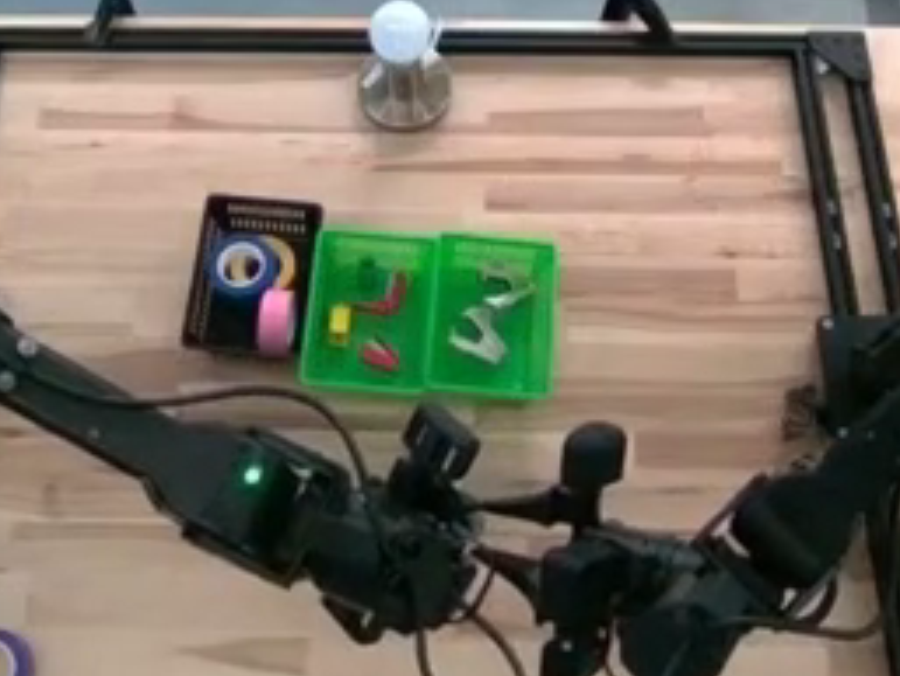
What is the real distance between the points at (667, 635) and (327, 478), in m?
0.230
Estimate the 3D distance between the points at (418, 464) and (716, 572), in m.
0.207
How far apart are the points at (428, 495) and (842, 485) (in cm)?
27.1
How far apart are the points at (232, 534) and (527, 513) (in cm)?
25.8
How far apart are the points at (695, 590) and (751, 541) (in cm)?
5.4
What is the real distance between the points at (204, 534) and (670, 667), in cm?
29.7
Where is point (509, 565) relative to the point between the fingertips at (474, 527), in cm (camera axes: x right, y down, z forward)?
2.4, 2.3, -2.3
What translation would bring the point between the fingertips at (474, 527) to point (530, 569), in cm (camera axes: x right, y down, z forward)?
4.0, 2.6, -2.1
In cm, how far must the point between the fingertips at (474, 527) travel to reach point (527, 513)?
5.5
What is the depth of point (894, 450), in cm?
68.5
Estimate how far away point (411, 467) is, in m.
0.800
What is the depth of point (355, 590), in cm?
65.7
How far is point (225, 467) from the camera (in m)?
0.671
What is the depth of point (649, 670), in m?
0.692
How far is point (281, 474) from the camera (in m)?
0.686
